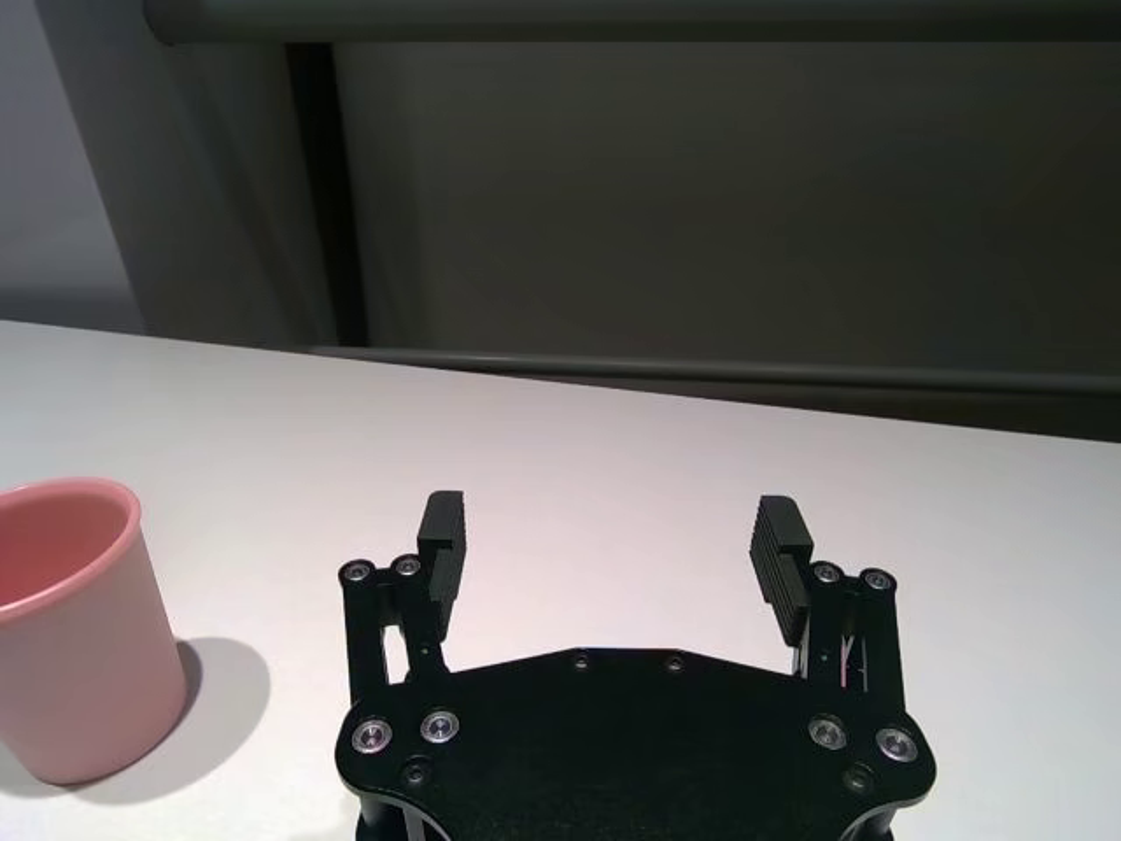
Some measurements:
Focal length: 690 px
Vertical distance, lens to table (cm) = 22
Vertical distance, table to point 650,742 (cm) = 13
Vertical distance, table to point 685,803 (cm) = 13
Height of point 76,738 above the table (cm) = 2
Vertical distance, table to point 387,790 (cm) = 13
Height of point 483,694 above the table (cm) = 13
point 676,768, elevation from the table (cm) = 13
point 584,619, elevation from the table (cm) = 0
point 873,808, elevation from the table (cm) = 13
